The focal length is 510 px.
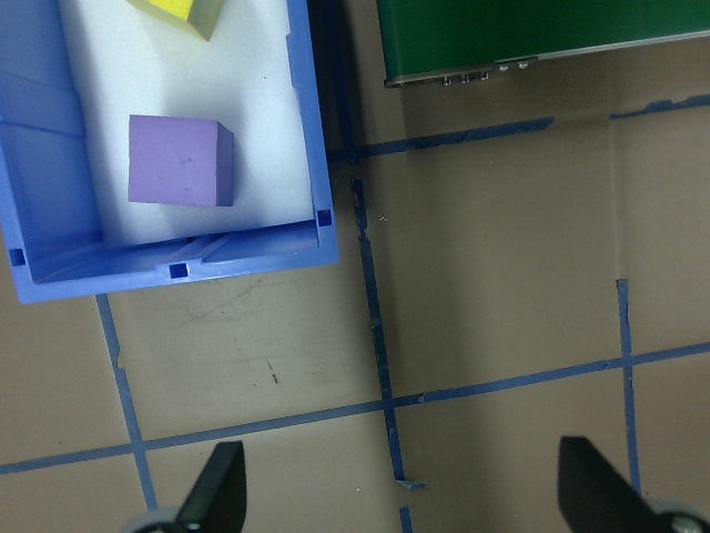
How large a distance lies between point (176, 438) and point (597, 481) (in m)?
0.441

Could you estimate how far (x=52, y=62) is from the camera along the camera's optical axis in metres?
0.390

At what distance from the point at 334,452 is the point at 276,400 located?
0.251ft

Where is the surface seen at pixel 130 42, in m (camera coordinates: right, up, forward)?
(-0.179, 0.176, 0.401)

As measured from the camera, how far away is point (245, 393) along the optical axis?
1.560 ft

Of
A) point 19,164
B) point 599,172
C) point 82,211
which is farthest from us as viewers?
point 599,172

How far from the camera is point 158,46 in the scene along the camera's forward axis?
0.403 meters

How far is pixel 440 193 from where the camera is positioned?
0.450 meters

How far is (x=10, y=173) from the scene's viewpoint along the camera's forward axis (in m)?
0.324

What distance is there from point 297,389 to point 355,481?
11.0cm

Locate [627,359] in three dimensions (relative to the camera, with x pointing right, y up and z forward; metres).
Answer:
(0.255, -0.088, 0.488)

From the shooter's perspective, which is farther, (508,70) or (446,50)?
(508,70)

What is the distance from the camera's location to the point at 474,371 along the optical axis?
1.585 ft

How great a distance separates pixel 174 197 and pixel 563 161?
0.324 meters

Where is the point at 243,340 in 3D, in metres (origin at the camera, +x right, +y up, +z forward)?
(-0.105, -0.067, 0.466)

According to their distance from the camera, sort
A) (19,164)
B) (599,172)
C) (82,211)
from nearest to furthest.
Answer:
(19,164)
(82,211)
(599,172)

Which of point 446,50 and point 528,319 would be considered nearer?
point 446,50

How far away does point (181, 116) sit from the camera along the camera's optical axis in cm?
41.2

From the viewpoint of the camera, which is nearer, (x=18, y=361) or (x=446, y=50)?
(x=446, y=50)

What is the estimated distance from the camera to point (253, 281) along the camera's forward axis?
0.456 metres

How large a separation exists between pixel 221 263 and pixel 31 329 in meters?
0.246

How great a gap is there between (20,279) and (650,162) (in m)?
0.500

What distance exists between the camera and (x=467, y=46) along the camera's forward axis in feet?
1.203
